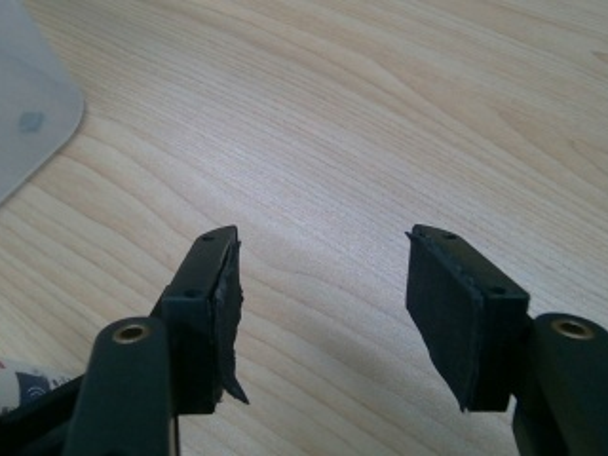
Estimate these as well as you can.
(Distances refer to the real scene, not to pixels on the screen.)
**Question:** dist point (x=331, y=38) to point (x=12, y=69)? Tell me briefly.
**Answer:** The distance separating point (x=331, y=38) and point (x=12, y=69) is roughly 169 mm.

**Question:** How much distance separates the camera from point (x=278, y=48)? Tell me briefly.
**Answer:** Point (x=278, y=48) lies at roughly 208 mm from the camera.

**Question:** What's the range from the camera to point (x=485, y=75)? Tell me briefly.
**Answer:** Looking through the camera, point (x=485, y=75) is about 193 mm away.

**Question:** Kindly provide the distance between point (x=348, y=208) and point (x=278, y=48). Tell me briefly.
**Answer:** The estimated distance from point (x=278, y=48) to point (x=348, y=208) is 98 mm.

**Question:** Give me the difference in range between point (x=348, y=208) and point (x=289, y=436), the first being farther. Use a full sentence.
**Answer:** Point (x=348, y=208) sits deeper in the scene than point (x=289, y=436), by 35 mm.

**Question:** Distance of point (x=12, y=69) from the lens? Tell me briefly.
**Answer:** Looking through the camera, point (x=12, y=69) is about 212 mm away.

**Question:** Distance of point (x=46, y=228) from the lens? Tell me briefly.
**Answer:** From the lens, point (x=46, y=228) is about 168 mm away.

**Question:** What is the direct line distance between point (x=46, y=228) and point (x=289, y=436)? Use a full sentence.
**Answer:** A string stretched from point (x=46, y=228) to point (x=289, y=436) would measure 128 mm.

